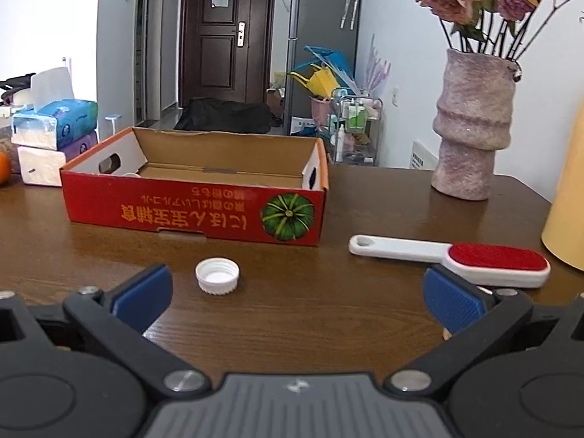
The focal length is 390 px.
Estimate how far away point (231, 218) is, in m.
0.423
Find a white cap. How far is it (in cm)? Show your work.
Position in the image: (218, 275)
Opposite edges: (195, 276), (239, 276)
Size in the image = 239 - 195 = 44 px
Physical size ~ 4.1 cm
Depth = focal length * physical size / size in the image = 390 * 4.1 / 44 = 36.3 cm
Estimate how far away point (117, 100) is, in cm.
299.6
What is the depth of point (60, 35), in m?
2.357
